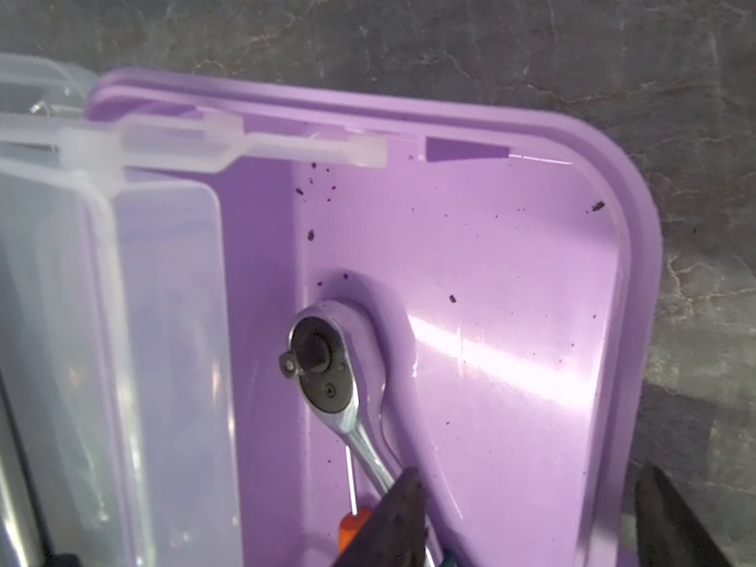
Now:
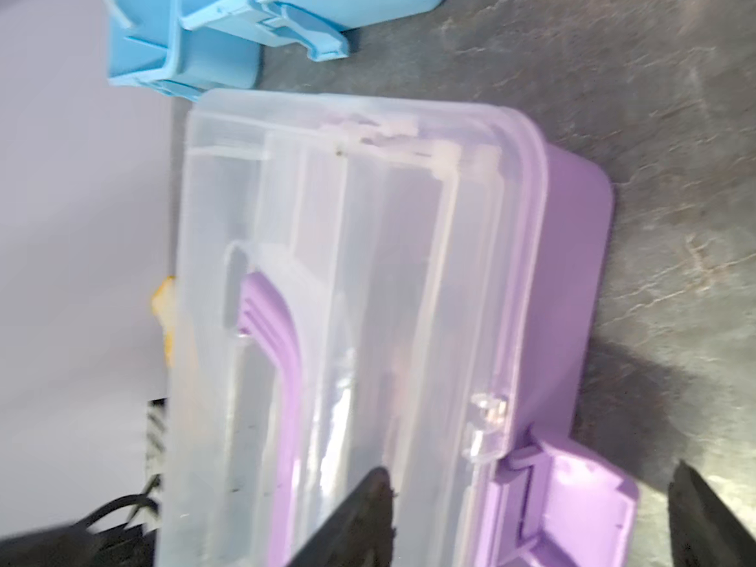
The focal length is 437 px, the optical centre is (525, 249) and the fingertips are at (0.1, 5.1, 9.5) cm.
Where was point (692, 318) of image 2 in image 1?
[660, 348]
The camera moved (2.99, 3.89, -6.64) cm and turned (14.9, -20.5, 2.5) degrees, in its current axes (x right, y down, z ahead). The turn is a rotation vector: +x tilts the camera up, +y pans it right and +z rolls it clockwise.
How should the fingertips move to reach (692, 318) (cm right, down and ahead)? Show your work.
Match in image 1: (660, 348)
Lens distortion: small
Without the rotation = (660, 348) rotated by (-14.9, 20.5, -2.5) degrees = (903, 506)
Parallax in x = 903 - 692 = 211 px
Pixels from centre = 903 - 525 = 378 px
Depth = (focal length · move right - pixels from centre · move ahead) / parallax = (437 · 2.99 - 378 · (-6.64)) / 211 = (1306.63 - (-2509.92)) / 211 = 3816.55 / 211 = 18.1 cm
Right of the camera ≈ 6.9 cm
Down from the camera ≈ 2.7 cm
From the fingertips = (right, down, depth) - fingertips = (6.9, 2.7, 18.1) - (0.1, 5.1, 9.5) = (6.8, -2.4, 8.6) cm
Between the fingers? no
